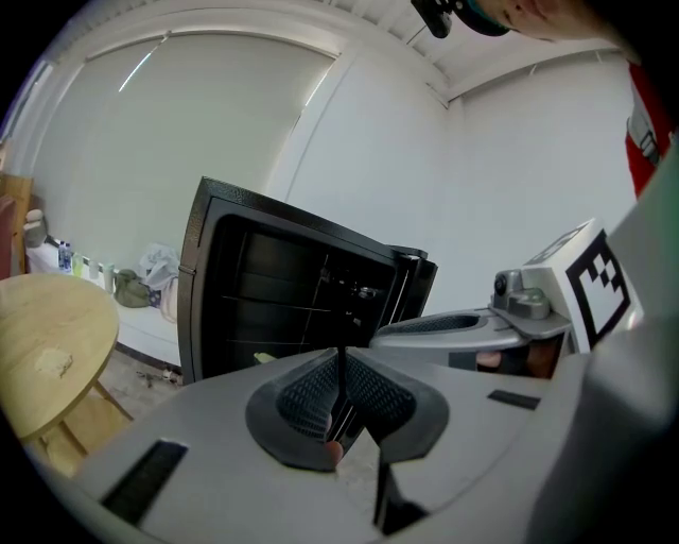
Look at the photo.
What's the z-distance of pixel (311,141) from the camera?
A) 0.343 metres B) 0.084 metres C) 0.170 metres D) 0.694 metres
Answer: D)
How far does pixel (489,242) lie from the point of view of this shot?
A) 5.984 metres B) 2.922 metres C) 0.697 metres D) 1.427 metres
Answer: C)
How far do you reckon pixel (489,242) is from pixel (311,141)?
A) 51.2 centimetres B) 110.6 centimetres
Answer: B)
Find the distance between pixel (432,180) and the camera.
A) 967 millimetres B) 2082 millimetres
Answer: A)
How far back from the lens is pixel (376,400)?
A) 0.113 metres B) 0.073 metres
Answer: B)
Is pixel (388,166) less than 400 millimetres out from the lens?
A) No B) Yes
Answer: A)
